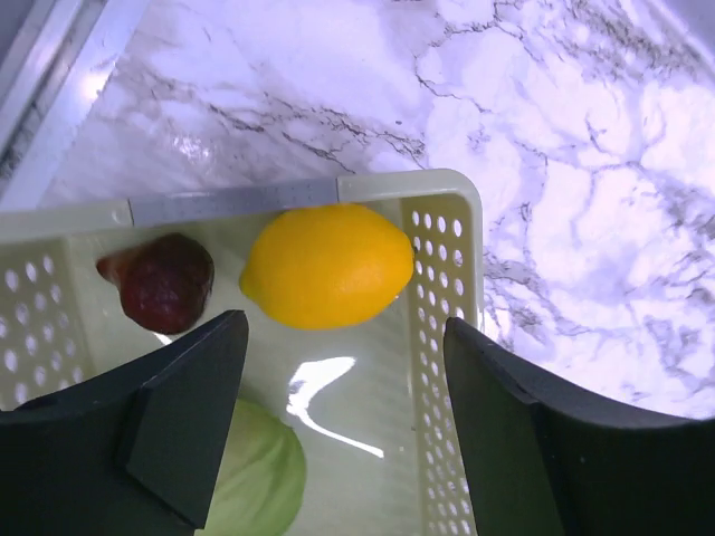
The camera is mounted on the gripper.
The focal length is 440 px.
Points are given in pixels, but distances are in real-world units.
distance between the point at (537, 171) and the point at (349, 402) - 20.1 centimetres.
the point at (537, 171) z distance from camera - 29.4 centimetres.
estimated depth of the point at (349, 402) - 29.4 centimetres.
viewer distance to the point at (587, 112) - 29.3 centimetres.
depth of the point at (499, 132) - 28.1 centimetres.
